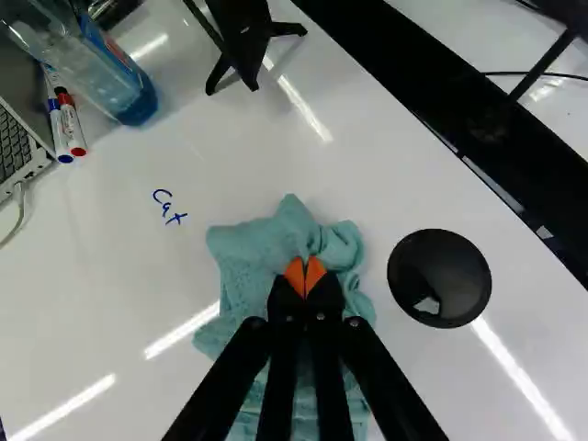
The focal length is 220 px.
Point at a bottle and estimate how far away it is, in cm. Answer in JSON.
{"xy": [114, 83], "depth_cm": 23.9}
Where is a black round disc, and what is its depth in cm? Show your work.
Position in the image: (439, 277)
Opposite edges: (405, 312), (473, 244)
Size in the image = √((473 - 405)² + (312 - 244)²) = 96 px
Actual size ≈ 8.9 cm
Distance from the camera = focal length × actual size / size in the image = 220 × 8.9 / 96 = 20.4 cm
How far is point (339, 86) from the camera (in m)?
0.263
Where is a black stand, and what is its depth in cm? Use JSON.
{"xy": [247, 36], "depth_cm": 19.4}
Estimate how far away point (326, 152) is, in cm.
24.6
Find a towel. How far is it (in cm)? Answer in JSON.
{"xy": [249, 256], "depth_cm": 18.9}
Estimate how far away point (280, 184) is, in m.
0.245
